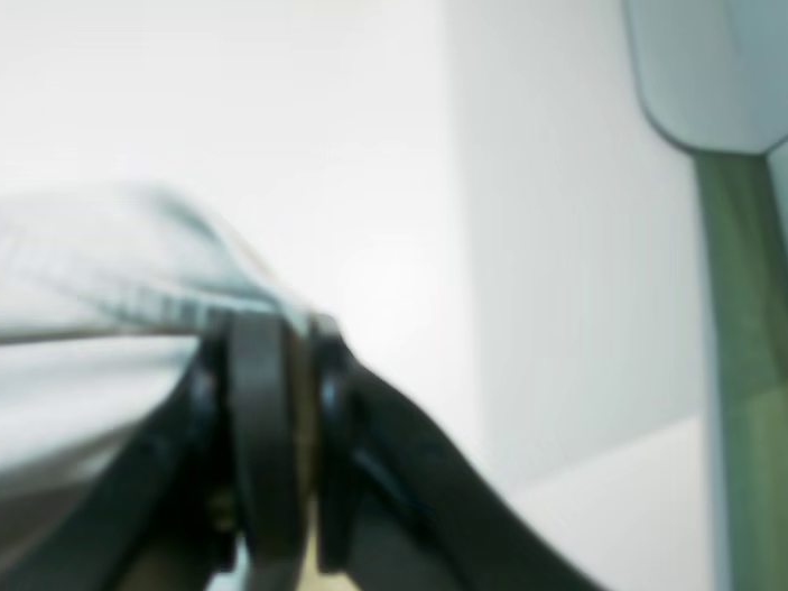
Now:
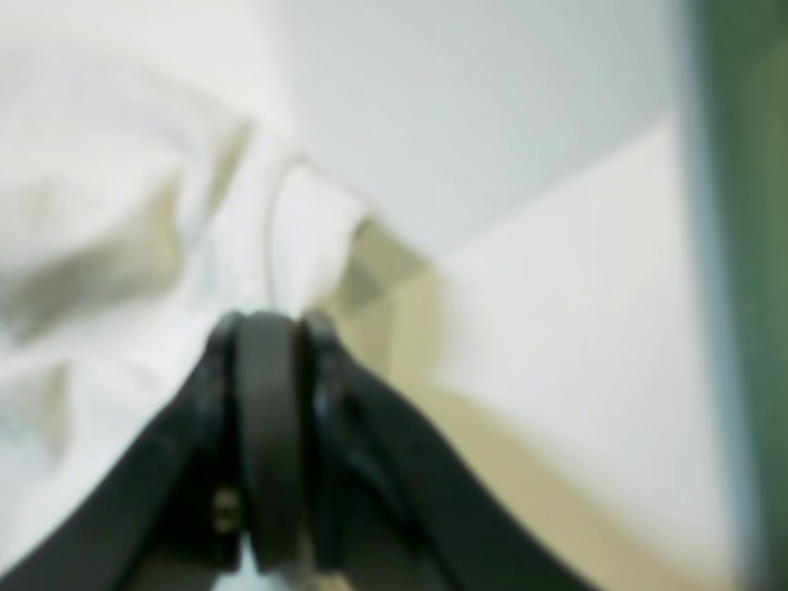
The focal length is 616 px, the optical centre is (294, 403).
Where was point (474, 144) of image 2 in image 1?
[587, 391]
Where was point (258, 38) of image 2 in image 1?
[465, 294]
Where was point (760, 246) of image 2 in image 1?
[754, 495]
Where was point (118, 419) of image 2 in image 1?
hidden
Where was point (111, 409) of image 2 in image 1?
hidden
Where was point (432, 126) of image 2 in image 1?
[563, 374]
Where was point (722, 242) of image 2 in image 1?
[731, 488]
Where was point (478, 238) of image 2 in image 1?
[582, 454]
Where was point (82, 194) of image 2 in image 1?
hidden
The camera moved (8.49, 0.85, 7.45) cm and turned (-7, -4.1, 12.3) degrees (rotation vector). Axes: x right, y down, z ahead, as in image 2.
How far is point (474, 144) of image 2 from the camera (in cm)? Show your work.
Match in image 1: (587, 391)
Lens distortion: small
Corrected for the turn = (587, 391) rotated by (7, 4.1, -12.3) degrees = (630, 243)
Disparity in x = 630 − 474 = 156 px
Pixels from centre = 630 − 294 = 336 px
Depth = (focal length × move right − pixels from centre × move ahead) ÷ disparity = (616 × 8.49 − 336 × 7.45) ÷ 156 = (5229.84 − 2503.2) ÷ 156 = 2726.64 ÷ 156 = 17.5 cm
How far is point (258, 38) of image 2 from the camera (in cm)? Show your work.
Match in image 1: (465, 294)
Lens distortion: small
Corrected for the turn = (465, 294) rotated by (7, 4.1, -12.3) degrees = (483, 170)
Disparity in x = 483 − 258 = 225 px
Pixels from centre = 483 − 294 = 189 px
Depth = (focal length × move right − pixels from centre × move ahead) ÷ disparity = (616 × 8.49 − 189 × 7.45) ÷ 225 = (5229.84 − 1408.05) ÷ 225 = 3821.79 ÷ 225 = 17.0 cm
